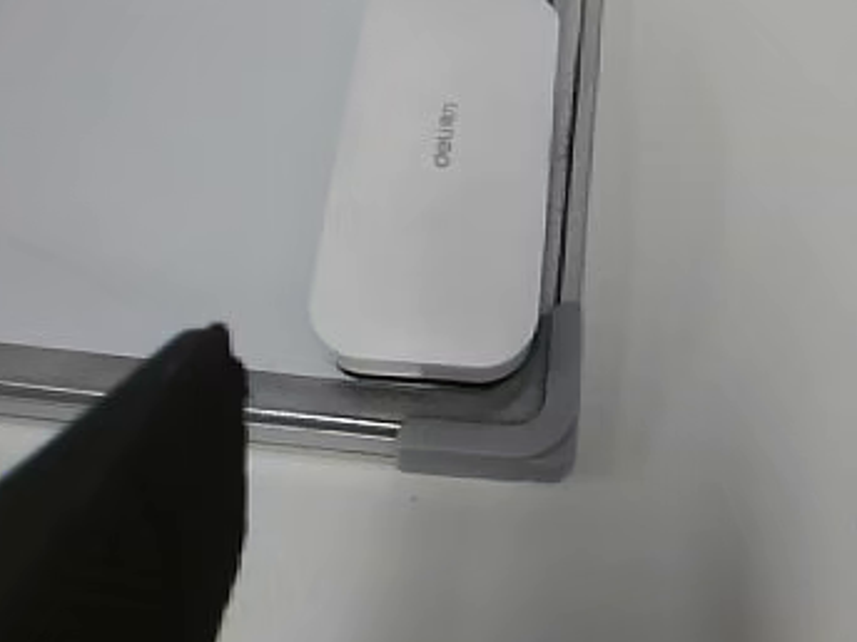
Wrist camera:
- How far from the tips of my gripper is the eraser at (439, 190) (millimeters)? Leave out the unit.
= 219
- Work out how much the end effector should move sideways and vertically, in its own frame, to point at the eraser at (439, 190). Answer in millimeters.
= left: 28, down: 77
